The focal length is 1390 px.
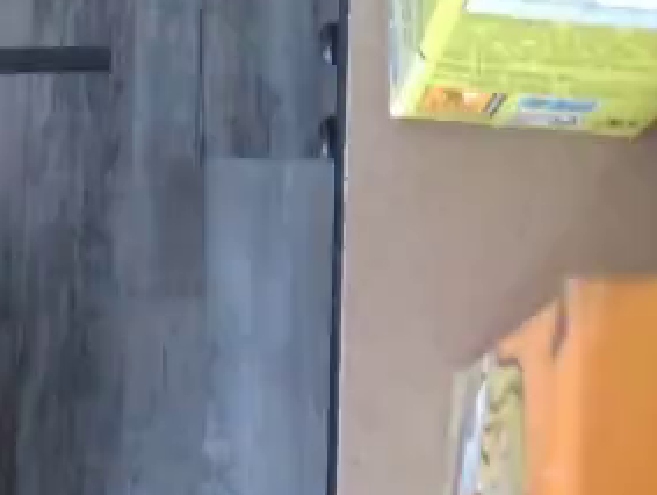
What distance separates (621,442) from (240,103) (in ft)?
2.99

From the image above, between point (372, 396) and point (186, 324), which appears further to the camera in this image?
point (186, 324)

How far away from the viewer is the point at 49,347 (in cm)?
98.5

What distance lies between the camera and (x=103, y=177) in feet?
3.29

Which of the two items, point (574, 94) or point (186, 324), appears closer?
point (574, 94)

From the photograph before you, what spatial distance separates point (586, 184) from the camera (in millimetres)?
267

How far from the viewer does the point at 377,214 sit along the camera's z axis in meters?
0.27

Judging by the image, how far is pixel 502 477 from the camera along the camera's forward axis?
0.15 meters

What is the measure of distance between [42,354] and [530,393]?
878 mm

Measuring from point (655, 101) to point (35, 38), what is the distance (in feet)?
2.73

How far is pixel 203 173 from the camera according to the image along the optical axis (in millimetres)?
1003

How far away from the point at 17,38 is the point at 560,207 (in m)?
0.81

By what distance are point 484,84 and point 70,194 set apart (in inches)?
31.24

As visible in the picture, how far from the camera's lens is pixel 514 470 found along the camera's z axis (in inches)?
5.54

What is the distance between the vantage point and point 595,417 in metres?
0.11

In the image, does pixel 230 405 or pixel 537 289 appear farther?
pixel 230 405

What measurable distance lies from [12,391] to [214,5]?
0.31 meters

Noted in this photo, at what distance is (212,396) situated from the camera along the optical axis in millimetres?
978

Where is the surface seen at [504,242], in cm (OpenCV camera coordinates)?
(3.4, -0.1, 26.5)

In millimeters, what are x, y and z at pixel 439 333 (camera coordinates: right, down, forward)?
(21, 16, 263)

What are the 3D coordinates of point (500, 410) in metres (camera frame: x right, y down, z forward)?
(0.020, 0.019, 0.163)
